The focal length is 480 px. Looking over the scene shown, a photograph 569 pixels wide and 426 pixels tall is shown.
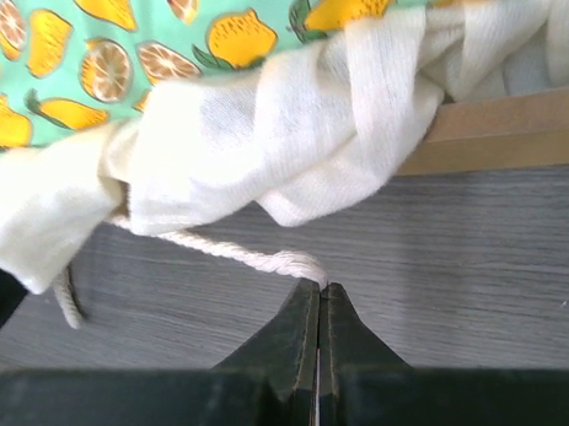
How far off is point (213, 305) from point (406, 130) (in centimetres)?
19.7

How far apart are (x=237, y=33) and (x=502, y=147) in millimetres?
79

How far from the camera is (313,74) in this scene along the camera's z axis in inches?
5.04

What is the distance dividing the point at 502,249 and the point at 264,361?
154 millimetres

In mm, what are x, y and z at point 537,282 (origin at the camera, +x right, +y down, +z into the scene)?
(107, 30, 193)

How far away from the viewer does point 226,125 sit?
0.142m

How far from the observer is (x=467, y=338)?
0.207 m

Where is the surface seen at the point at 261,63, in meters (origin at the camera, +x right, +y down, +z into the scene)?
(-0.007, -0.045, 0.148)

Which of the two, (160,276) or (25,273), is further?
(160,276)

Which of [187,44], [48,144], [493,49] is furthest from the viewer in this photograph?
[48,144]

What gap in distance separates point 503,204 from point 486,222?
0.011 meters

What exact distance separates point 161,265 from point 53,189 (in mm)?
144

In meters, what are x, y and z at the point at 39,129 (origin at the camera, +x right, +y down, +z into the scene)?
(-0.089, -0.030, 0.185)

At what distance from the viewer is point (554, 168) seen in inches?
7.63

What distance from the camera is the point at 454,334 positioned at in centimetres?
21.0

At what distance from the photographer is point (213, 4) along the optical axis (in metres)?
0.129

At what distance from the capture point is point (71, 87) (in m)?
0.164

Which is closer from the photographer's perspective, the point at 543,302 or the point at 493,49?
the point at 493,49

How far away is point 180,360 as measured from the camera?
0.976 ft

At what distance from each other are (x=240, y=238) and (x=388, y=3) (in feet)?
0.590

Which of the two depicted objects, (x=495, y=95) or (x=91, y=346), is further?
(x=91, y=346)

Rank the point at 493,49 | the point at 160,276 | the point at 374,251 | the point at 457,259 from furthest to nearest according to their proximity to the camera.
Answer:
the point at 160,276
the point at 374,251
the point at 457,259
the point at 493,49

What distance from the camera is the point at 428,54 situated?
12.5 cm
